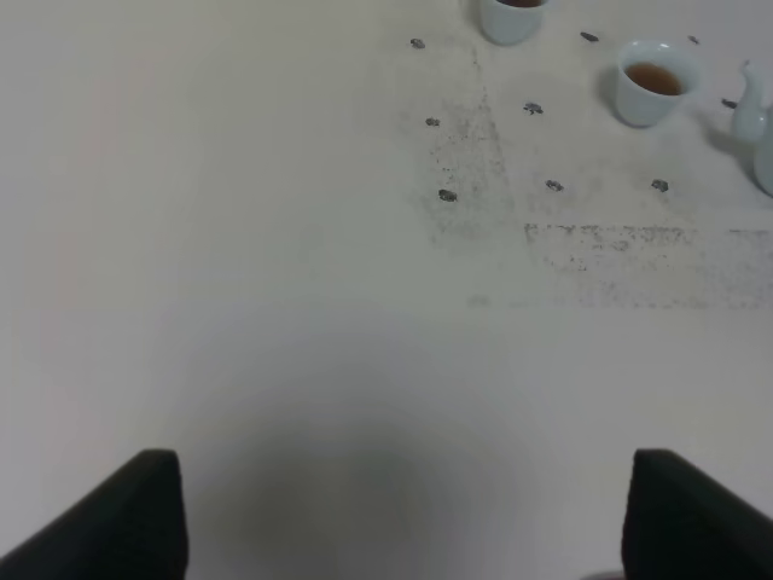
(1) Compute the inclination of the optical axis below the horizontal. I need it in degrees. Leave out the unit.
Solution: 56
